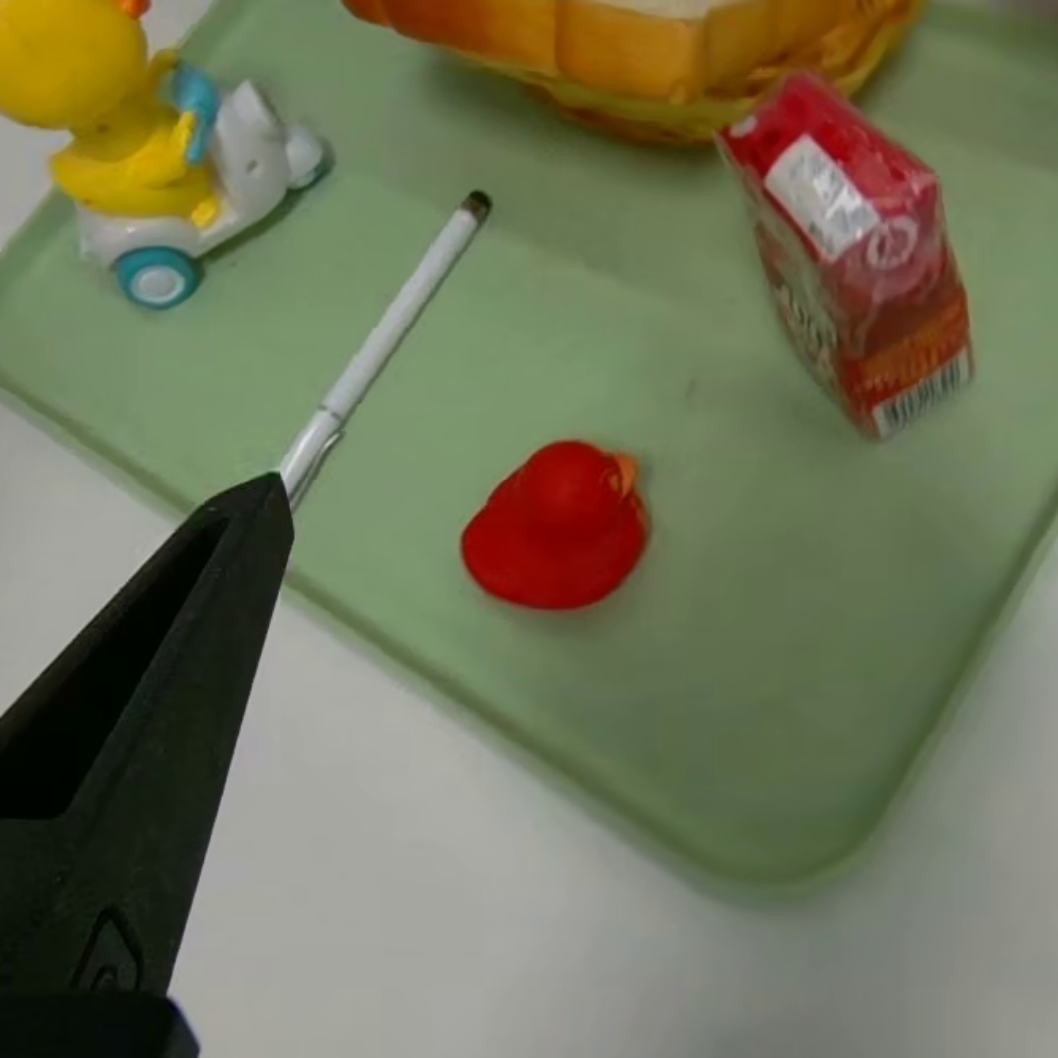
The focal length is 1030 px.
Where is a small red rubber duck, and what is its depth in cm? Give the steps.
Position in the image: (553, 540)
Edges: (497, 597), (634, 461)
Size in the image = √((634 − 497)² + (597 − 461)²) = 193 px
Actual size ≈ 5.1 cm
Distance = focal length × actual size / size in the image = 1030 × 5.1 / 193 = 27.2 cm
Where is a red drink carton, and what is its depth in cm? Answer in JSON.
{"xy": [841, 192], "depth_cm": 20.5}
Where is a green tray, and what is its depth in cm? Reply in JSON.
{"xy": [735, 699], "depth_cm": 26.6}
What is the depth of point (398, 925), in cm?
26.7
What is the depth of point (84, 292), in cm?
38.8
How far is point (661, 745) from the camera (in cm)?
26.6
